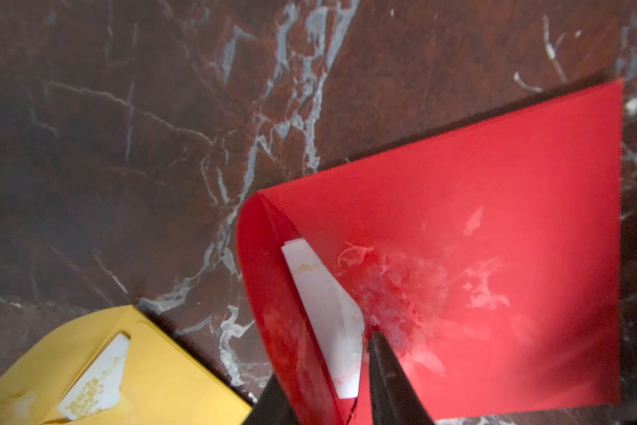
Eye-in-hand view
Prompt: If the yellow envelope seen at (171, 392) tows the red envelope seen at (464, 231) behind it, which way is the pair heading in the image, right or left?
Response: left

Prompt: Interpolating halfway from the yellow envelope seen at (171, 392) toward the red envelope seen at (464, 231), is the new point to the left or right of where you started?
Response: right

